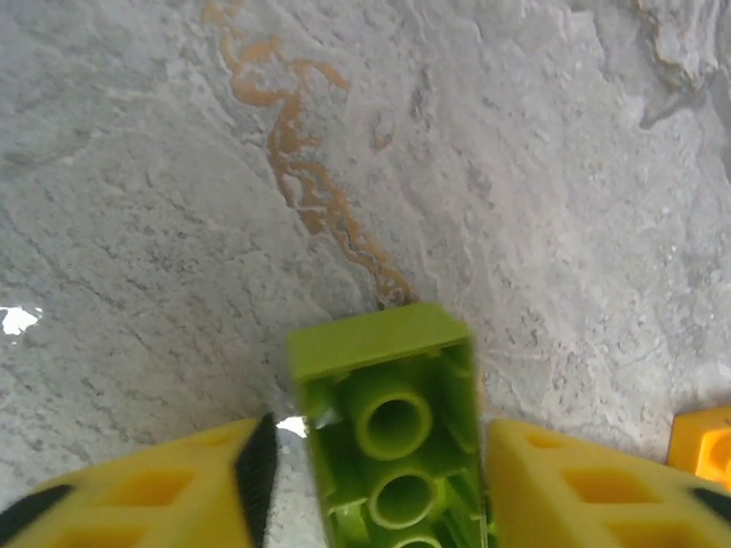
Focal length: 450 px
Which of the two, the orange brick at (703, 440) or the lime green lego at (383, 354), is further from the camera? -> The orange brick.
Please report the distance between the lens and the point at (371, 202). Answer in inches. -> 3.6 inches.
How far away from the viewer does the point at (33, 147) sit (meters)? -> 0.074 meters.
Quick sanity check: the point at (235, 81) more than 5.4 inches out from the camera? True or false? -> False.
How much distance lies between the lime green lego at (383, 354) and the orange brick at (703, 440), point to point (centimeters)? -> 10.5 centimeters.
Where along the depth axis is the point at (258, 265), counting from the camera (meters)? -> 0.088 meters.
